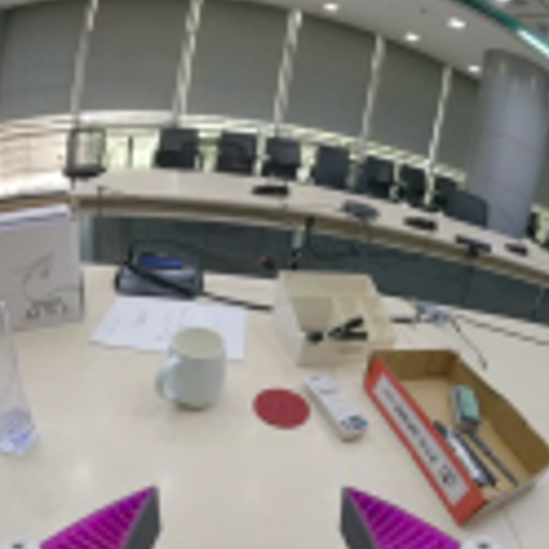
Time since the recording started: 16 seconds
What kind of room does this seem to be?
A meeting or conference room

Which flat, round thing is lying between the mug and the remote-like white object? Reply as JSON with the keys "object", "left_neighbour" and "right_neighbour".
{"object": "red disc", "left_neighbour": "mug", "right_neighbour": "white remote-like object"}

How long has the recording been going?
16 seconds

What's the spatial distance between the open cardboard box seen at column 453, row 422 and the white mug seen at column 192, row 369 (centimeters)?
47.9cm

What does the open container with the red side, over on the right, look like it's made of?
It looks like it's made of cardboard.

